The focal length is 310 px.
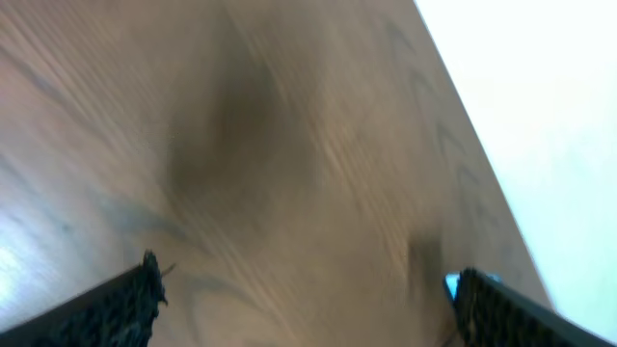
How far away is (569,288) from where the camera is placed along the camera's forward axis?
79.4 cm

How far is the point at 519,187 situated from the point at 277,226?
58.5 centimetres

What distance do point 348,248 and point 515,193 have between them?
488 mm

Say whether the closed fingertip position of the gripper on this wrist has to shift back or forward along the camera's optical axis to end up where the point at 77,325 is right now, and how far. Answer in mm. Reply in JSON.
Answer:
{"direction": "back", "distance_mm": 32}

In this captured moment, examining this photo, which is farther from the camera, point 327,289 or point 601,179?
point 601,179

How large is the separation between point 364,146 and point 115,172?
31.7cm

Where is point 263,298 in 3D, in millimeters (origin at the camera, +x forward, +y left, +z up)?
(356, 54, -141)

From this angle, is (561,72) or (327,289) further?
(561,72)

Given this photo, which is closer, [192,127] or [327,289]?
[192,127]

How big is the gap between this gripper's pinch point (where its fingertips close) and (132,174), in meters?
0.260

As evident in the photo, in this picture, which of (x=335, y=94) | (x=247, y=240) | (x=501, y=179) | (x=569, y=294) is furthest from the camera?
(x=569, y=294)

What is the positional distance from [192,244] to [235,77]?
0.189 meters

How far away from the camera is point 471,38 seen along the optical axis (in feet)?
1.748

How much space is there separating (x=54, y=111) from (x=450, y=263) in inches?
23.30

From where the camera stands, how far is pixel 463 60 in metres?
0.567

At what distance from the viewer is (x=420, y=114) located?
542 mm

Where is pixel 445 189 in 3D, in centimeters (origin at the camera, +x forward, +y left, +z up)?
(56.5, -24.4, -2.8)

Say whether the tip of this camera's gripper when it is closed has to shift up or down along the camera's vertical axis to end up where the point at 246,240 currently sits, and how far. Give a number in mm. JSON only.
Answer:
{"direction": "down", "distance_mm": 41}

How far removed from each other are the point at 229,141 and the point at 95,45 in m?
0.149

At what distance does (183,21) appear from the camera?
0.329 m

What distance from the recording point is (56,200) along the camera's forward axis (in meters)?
0.259

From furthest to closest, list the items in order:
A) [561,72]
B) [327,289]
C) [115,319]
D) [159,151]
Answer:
[561,72], [327,289], [159,151], [115,319]

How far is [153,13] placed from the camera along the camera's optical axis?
313mm

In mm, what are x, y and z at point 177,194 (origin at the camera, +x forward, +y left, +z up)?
(313, 133, -20)

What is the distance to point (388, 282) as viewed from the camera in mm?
468

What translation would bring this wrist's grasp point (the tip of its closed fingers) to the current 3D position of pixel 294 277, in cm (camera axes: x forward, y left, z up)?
(28.5, 1.9, -9.2)

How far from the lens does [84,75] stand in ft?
0.907
